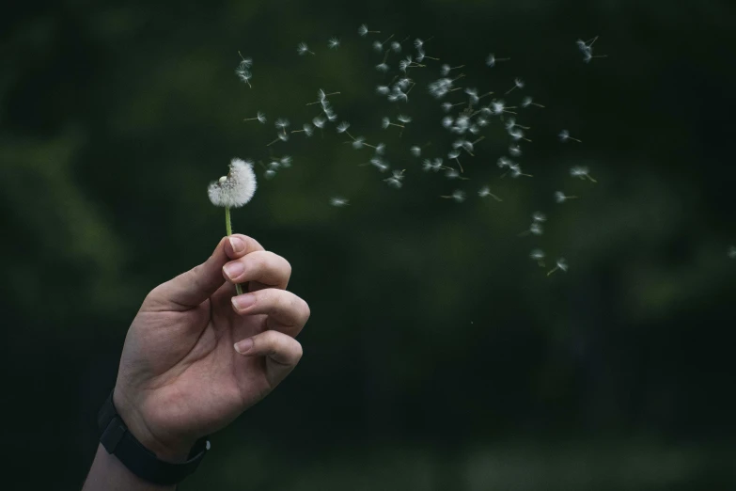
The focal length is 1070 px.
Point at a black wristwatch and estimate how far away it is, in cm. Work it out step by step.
Position in the image: (140, 452)
Edges: (97, 424), (188, 474)
Size in pixels = √((188 - 97)² + (474 - 424)²) = 104 px
Real size ≈ 7.1 cm
Depth = focal length × real size / size in pixels = 1070 × 7.1 / 104 = 73.0 cm
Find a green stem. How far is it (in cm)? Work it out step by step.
Position in the image: (228, 234)
Edges: (226, 206), (239, 294)
Size in pixels = √((239 - 226)² + (294 - 206)²) = 89 px
Real size ≈ 5.7 cm
Depth = focal length × real size / size in pixels = 1070 × 5.7 / 89 = 68.5 cm
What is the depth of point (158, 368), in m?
0.73
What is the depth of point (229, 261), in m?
0.68
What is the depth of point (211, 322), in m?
0.75
